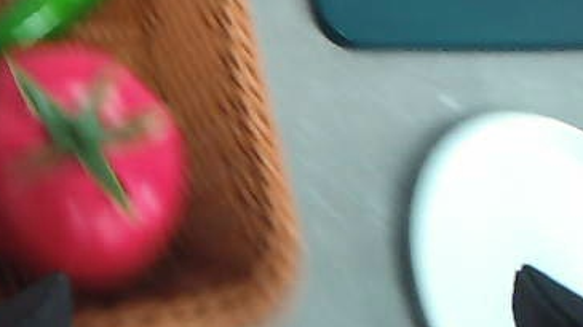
- Do you know how far the fingertips are from the wicker basket near (235, 130)?
1. 11 cm
2. 8 cm
3. 17 cm
- 3. 17 cm
